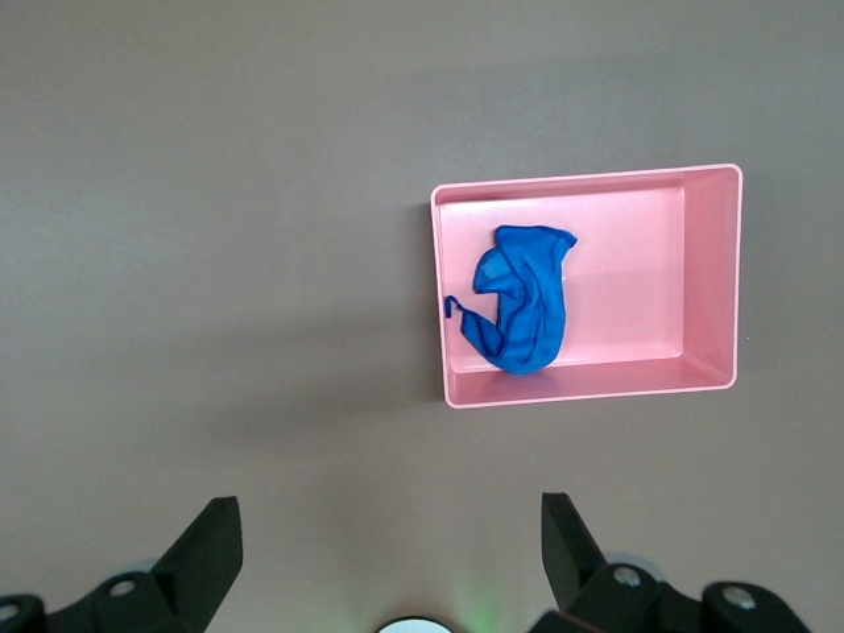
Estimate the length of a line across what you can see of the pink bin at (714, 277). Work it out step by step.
Actual size ~ 33.1 cm
Edge pixels: (439, 297), (736, 276)
Apparent size = sqrt((736 - 439)**2 + (297 - 276)**2) = 298 px
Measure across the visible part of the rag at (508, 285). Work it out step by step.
Actual size ~ 17.0 cm
Edge pixels: (498, 365), (517, 225)
Apparent size = sqrt((517 - 498)**2 + (365 - 225)**2) = 141 px
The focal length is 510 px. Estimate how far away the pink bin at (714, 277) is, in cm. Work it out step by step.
Depth = focal length * actual size / apparent size = 510 * 33.1 / 298 = 56.6 cm
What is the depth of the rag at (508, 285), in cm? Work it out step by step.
Depth = focal length * actual size / apparent size = 510 * 17.0 / 141 = 61.5 cm
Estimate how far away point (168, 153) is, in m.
0.611
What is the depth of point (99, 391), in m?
0.667
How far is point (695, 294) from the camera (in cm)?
61.1
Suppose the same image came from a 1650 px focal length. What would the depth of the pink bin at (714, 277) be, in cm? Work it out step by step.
Depth = focal length * actual size / apparent size = 1650 * 33.1 / 298 = 183.3 cm
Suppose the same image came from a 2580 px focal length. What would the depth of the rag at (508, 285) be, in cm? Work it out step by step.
Depth = focal length * actual size / apparent size = 2580 * 17.0 / 141 = 311.1 cm
